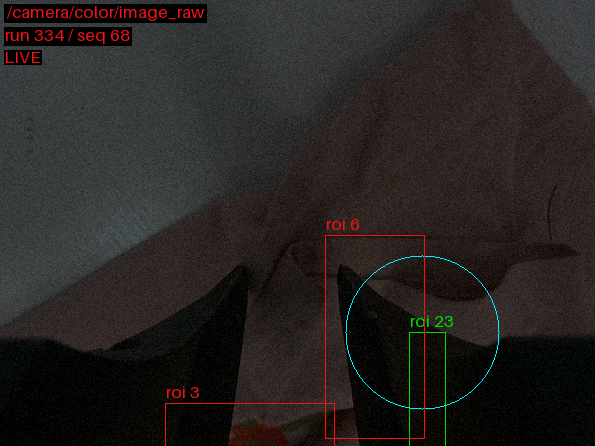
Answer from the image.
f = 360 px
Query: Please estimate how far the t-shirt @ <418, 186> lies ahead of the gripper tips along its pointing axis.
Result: 3.4 centimetres.
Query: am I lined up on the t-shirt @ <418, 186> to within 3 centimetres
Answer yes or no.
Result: No.
